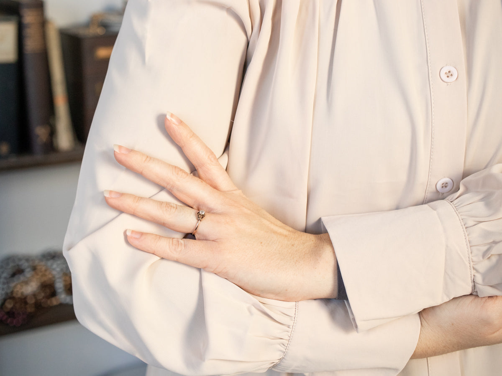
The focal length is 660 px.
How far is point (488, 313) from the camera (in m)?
0.606
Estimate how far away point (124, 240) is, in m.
0.594
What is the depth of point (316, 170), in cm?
61.9
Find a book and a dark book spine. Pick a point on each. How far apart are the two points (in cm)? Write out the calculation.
Book: at (59, 90), depth ≈ 93.5 cm
Dark book spine: at (85, 72), depth ≈ 92.9 cm
Gap in the image plane ≈ 4.5 cm
Depth gap = 93.5 − 92.9 = 0.6 cm
Distance = √(gap in the image plane² + depth gap²) = √(4.5² + 0.6²) = 4.5 cm
